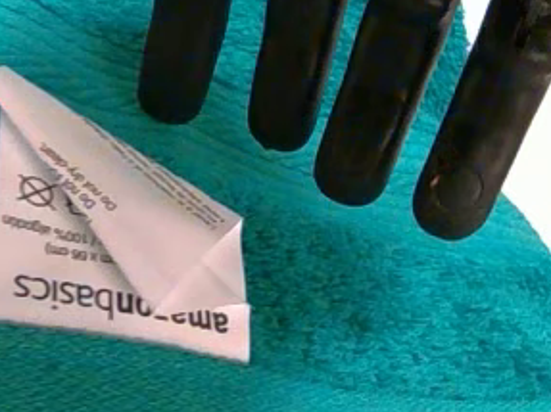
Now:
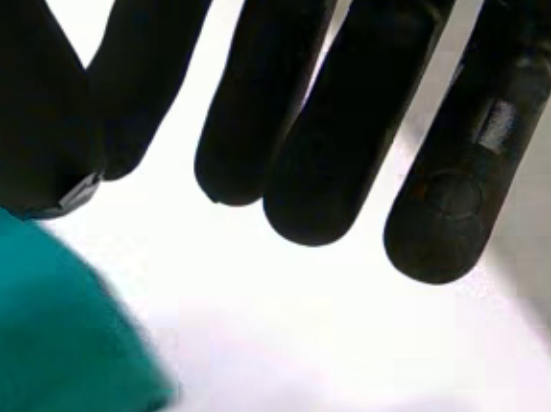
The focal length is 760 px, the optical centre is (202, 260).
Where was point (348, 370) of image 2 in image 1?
out of view
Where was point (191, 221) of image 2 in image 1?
out of view
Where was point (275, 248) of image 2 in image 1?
out of view
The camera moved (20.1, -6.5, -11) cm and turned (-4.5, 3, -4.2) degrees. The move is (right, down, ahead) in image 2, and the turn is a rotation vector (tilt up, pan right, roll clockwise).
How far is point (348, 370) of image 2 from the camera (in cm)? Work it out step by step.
Same point in image 1: out of view, so can't triangulate
Estimated depth ≈ 54.4 cm
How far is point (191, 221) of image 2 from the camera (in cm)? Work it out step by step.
Same point in image 1: out of view, so can't triangulate
Estimated depth ≈ 51.9 cm
